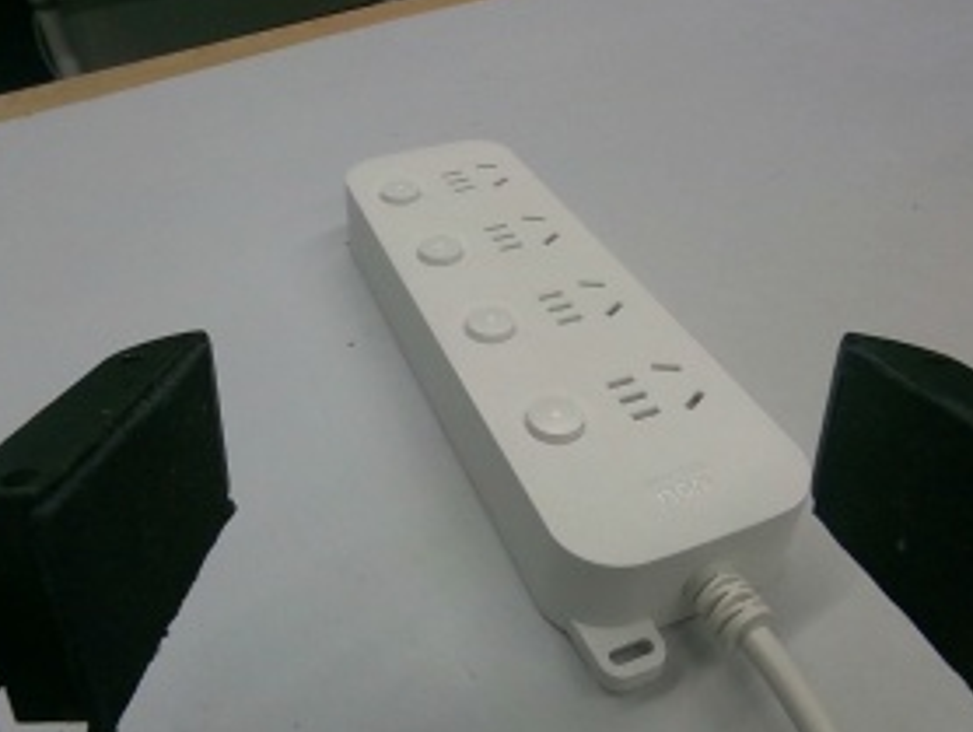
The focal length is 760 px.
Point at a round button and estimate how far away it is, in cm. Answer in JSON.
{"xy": [554, 418], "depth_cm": 19.1}
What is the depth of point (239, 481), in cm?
22.2
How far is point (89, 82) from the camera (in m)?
0.47
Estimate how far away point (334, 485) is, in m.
0.22
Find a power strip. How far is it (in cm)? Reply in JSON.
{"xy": [635, 471], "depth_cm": 18.1}
